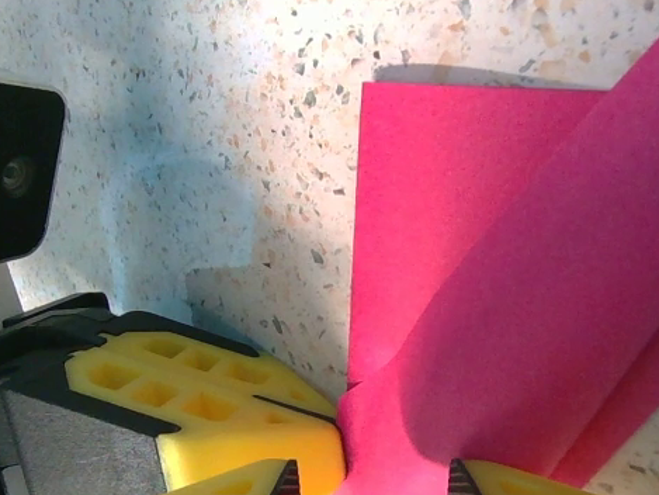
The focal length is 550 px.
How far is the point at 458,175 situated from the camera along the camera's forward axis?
0.09 m

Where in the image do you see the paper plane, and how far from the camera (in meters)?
[547,263], 0.082 meters

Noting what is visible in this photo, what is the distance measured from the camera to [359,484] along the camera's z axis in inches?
4.71

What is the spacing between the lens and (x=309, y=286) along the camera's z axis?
0.13m

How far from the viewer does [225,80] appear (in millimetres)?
144

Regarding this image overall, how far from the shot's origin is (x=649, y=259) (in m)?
0.07

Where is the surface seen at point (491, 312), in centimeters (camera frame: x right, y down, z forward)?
(2.7, 1.1, 8.9)

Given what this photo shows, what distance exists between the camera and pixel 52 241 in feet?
0.87

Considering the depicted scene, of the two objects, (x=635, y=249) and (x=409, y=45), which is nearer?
(x=635, y=249)

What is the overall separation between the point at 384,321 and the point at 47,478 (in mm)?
76

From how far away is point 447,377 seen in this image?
9.7 centimetres

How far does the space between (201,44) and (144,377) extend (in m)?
0.09

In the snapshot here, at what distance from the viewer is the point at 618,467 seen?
0.274ft

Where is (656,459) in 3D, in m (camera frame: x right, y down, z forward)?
(0.050, 0.032, 0.079)

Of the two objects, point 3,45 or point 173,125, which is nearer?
point 173,125

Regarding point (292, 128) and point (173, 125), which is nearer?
point (292, 128)

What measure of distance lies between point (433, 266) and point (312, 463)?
52 mm

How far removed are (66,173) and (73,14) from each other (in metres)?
0.06
